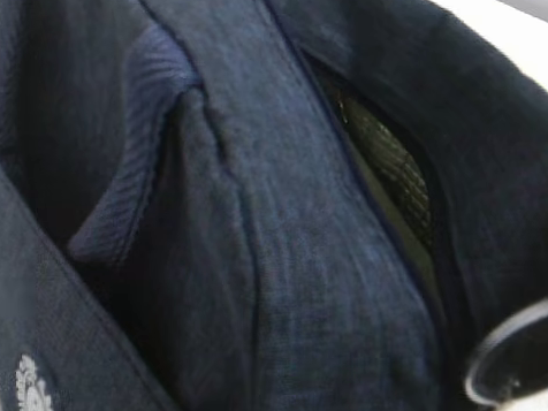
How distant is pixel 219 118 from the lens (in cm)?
11.7

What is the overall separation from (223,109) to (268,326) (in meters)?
0.045

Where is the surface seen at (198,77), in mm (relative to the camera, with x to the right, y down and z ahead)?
(-16, -28, 121)

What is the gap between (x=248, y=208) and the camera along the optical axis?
11.1 centimetres

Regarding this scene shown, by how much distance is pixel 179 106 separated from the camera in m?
0.120

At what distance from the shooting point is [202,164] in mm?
116

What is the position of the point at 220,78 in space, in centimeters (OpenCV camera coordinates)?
(-1.2, -2.8, 12.3)

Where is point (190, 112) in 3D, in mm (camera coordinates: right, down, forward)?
(-18, -20, 118)

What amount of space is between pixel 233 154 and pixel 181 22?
3.8 centimetres

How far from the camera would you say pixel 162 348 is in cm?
13.8

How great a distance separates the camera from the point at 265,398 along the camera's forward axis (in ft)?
0.356

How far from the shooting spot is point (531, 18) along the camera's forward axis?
26.46 inches

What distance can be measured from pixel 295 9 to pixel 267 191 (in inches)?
5.16

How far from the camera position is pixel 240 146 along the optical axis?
11.6 centimetres

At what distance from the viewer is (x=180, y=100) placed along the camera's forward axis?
119mm
